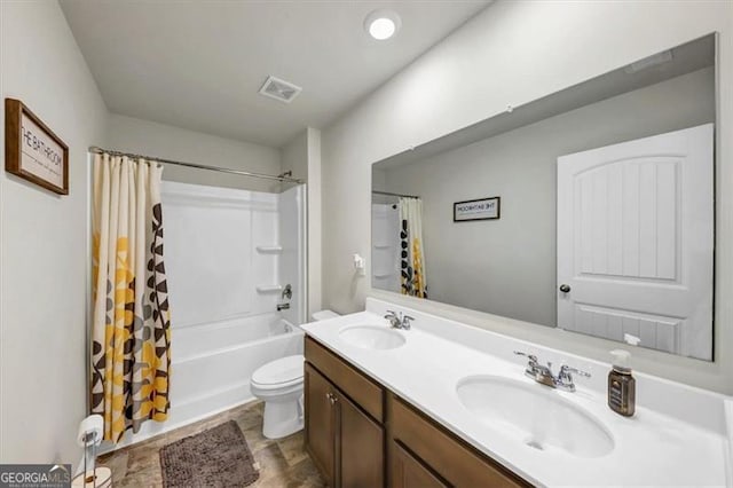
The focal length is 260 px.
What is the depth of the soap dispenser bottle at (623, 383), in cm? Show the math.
Edges: (622, 349), (622, 416)
True span ≈ 19.9 cm
Apparent span = 416 - 349 = 67 px
Depth = focal length * true span / apparent span = 260 * 19.9 / 67 = 77.2 cm
